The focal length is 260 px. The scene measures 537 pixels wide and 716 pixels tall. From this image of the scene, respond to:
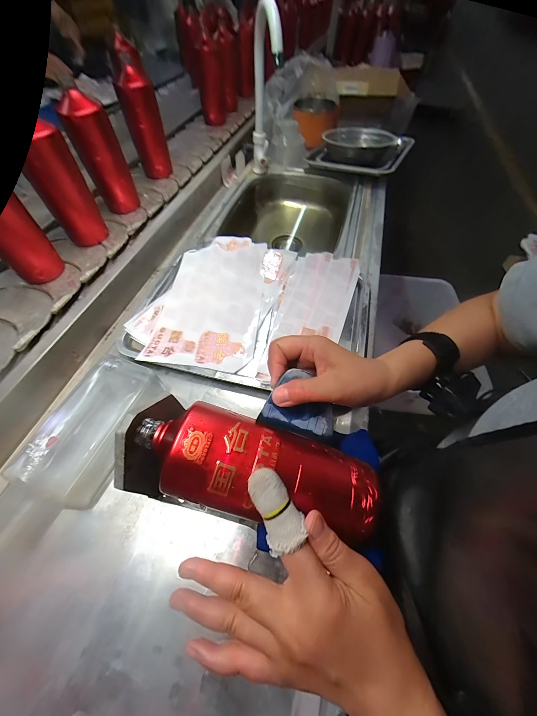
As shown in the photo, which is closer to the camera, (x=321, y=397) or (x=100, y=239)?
(x=321, y=397)

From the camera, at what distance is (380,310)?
1.270 m

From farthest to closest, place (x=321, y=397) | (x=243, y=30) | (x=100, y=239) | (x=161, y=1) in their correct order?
1. (x=161, y=1)
2. (x=243, y=30)
3. (x=100, y=239)
4. (x=321, y=397)

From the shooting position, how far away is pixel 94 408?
322 mm

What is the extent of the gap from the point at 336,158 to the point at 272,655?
94.5 centimetres

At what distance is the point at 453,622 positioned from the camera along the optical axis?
0.210m

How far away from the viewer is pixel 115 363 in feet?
1.175

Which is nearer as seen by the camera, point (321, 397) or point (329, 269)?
point (321, 397)

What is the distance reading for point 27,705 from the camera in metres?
0.224

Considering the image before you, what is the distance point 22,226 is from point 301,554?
0.589m

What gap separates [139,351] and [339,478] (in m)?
0.351

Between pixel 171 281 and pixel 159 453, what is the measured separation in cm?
36.0

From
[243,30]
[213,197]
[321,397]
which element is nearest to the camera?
[321,397]

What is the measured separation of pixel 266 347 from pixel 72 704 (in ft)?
1.342

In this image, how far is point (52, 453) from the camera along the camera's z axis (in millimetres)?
292

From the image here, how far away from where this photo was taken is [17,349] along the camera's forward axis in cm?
38.4

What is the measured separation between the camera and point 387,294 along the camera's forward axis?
120.9 centimetres

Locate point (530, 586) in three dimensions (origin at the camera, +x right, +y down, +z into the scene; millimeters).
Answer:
(177, 154, 174)

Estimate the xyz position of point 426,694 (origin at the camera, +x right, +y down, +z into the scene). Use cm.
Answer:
(9.8, 20.8, 15.9)

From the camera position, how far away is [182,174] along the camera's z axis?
0.706 metres

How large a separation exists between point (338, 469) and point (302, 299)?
0.322 metres

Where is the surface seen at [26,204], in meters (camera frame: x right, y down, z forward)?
(-0.584, -0.370, 0.623)

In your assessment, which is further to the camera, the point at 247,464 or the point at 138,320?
the point at 138,320
